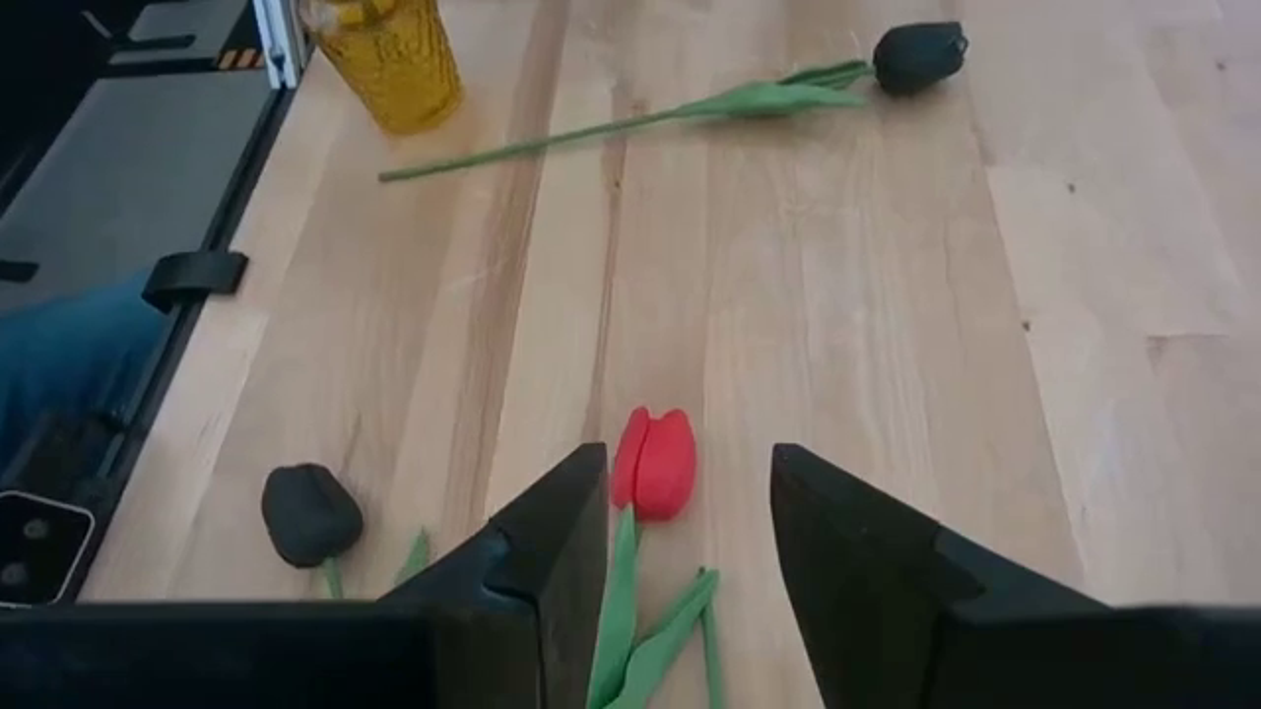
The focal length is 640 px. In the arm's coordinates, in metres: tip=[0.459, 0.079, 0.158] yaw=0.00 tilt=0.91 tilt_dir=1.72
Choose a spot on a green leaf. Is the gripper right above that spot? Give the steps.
Green leaf: at (615, 637)
Spot straight below the gripper: (735, 614)
Gap right in the image ≈ -0.044 m
Gap up in the image ≈ -0.009 m
Image right, in the arm's axes = (cos(yaw), sin(yaw)) = (cos(0.00), sin(0.00)) = (1.000, 0.000)
Image up, in the arm's axes = (-sin(yaw), cos(yaw)) = (0.000, 1.000)
Move = gap right × image right + gap up × image up = -0.044 × (1.000, 0.000) + (-0.009) × (0.000, 1.000) = (-0.044, -0.009) m
New position = tip + move = (0.459, 0.079) + (-0.044, -0.009) = (0.415, 0.070) m
Distance to move = √((-0.044)² + (-0.009)²) = 0.045 m
Lined up (within 0.02 m)? 0.045 ≥ 0.02, so no
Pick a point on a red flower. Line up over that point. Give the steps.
Red flower: at (655, 463)
Spot straight below the gripper: (735, 614)
Gap right in the image ≈ -0.026 m
Gap up in the image ≈ 0.051 m
Image right, in the arm's axes = (cos(yaw), sin(yaw)) = (cos(0.00), sin(0.00)) = (1.000, 0.000)
Image up, in the arm's axes = (-sin(yaw), cos(yaw)) = (0.000, 1.000)
Move = gap right × image right + gap up × image up = -0.026 × (1.000, 0.000) + 0.051 × (0.000, 1.000) = (-0.026, 0.051) m
New position = tip + move = (0.459, 0.079) + (-0.026, 0.051) = (0.433, 0.130) m
Distance to move = √((-0.026)² + 0.051²) = 0.057 m
Lined up already (within 0.02 m)? 0.057 ≥ 0.02, so no
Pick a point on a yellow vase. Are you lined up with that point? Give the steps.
Yellow vase: at (383, 42)
Spot straight below the gripper: (735, 614)
Gap right in the image ≈ -0.165 m
Gap up in the image ≈ 0.281 m
Image right, in the arm's axes = (cos(yaw), sin(yaw)) = (cos(0.00), sin(0.00)) = (1.000, 0.000)
Image up, in the arm's axes = (-sin(yaw), cos(yaw)) = (0.000, 1.000)
Move = gap right × image right + gap up × image up = -0.165 × (1.000, 0.000) + 0.281 × (0.000, 1.000) = (-0.165, 0.281) m
New position = tip + move = (0.459, 0.079) + (-0.165, 0.281) = (0.294, 0.360) m
Distance to move = √((-0.165)² + 0.281²) = 0.326 m
Lined up (within 0.02 m)? 0.326 ≥ 0.02, so no
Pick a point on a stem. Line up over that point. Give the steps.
Stem: at (540, 144)
Spot straight below the gripper: (735, 614)
Gap right in the image ≈ -0.093 m
Gap up in the image ≈ 0.257 m
Image right, in the arm's axes = (cos(yaw), sin(yaw)) = (cos(0.00), sin(0.00)) = (1.000, 0.000)
Image up, in the arm's axes = (-sin(yaw), cos(yaw)) = (0.000, 1.000)
Move = gap right × image right + gap up × image up = -0.093 × (1.000, 0.000) + 0.257 × (0.000, 1.000) = (-0.093, 0.257) m
New position = tip + move = (0.459, 0.079) + (-0.093, 0.257) = (0.366, 0.336) m
Distance to move = √((-0.093)² + 0.257²) = 0.273 m
Lined up already (within 0.02 m)? 0.273 ≥ 0.02, so no
